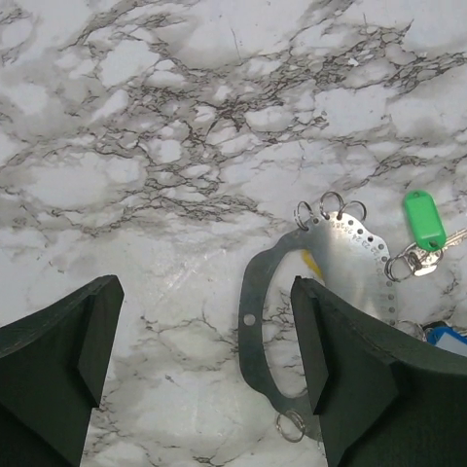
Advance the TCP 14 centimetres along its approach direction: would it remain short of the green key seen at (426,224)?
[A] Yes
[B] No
B
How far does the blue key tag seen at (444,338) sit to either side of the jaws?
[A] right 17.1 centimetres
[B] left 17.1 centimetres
A
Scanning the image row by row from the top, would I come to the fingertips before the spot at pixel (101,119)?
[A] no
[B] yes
A
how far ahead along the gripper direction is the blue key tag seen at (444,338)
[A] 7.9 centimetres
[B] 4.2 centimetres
B
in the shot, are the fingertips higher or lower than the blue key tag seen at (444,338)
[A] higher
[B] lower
A
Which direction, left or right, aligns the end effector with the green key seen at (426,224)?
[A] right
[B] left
A
